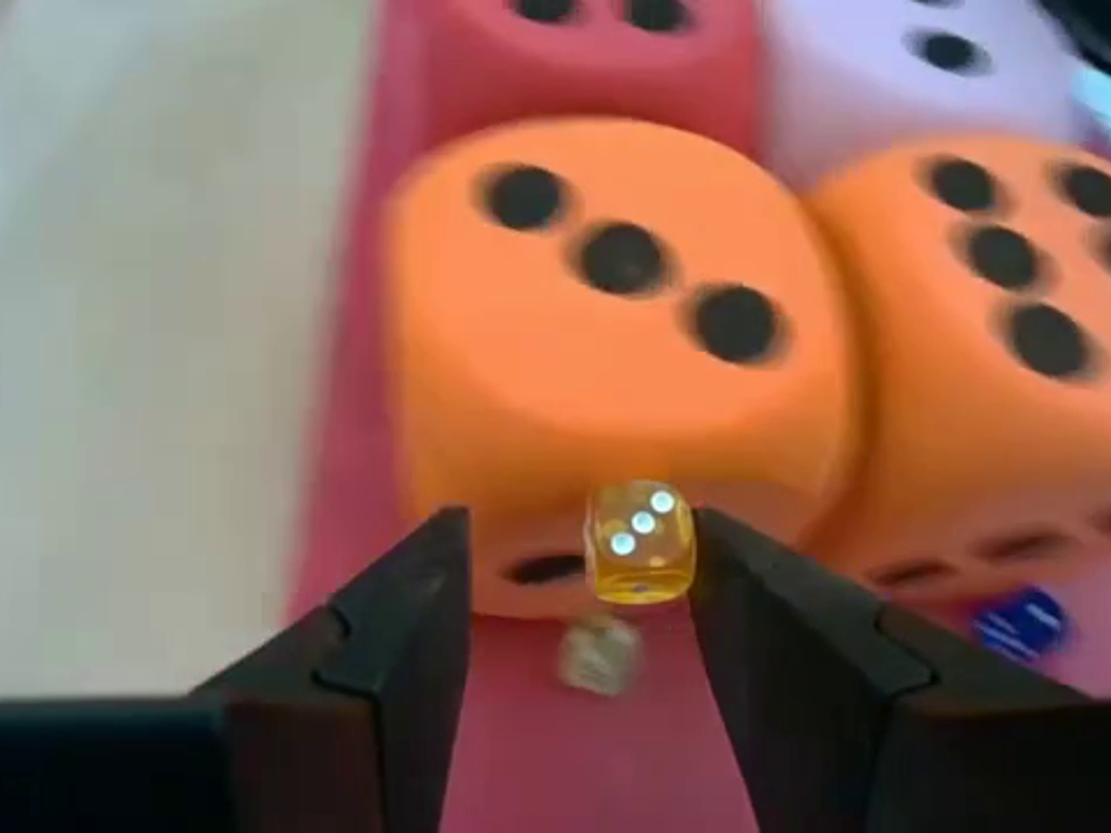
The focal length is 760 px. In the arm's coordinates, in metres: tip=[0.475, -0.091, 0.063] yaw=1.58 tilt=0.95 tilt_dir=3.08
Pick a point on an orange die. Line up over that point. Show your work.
Orange die: pixel (591, 348)
Going straight down, the gripper lands at: (588, 542)
Error right in the picture ≈ 0.000 m
Error up in the picture ≈ 0.029 m
Picture right, in the arm's axes = (cos(yaw), sin(yaw)) = (cos(1.58), sin(1.58)) = (-0.009, 1.000)
Picture up, in the arm's axes = (-sin(yaw), cos(yaw)) = (-1.000, -0.009)
Move = error right · picture right + error up · picture up = 0.000 · (-0.009, 1.000) + 0.029 · (-1.000, -0.009) = (-0.029, 0.000) m
New position = tip + move = (0.475, -0.091) + (-0.029, 0.000) = (0.446, -0.091) m
Distance to move = √((-0.029)² + 0.000²) = 0.029 m
Lined up already (within 0.02 m)? 0.029 ≥ 0.02, so no
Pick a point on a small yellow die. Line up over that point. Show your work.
Small yellow die: pixel (637, 544)
Going straight down, the gripper lands at: (588, 542)
Error right in the picture ≈ 0.006 m
Error up in the picture ≈ -0.003 m
Picture right, in the arm's axes = (cos(yaw), sin(yaw)) = (cos(1.58), sin(1.58)) = (-0.009, 1.000)
Picture up, in the arm's axes = (-sin(yaw), cos(yaw)) = (-1.000, -0.009)
Move = error right · picture right + error up · picture up = 0.006 · (-0.009, 1.000) + (-0.003) · (-1.000, -0.009) = (0.003, 0.006) m
New position = tip + move = (0.475, -0.091) + (0.003, 0.006) = (0.478, -0.085) m
Distance to move = √(0.003² + 0.006²) = 0.007 m
Lined up already (within 0.02 m)? 0.007 < 0.02, so yes
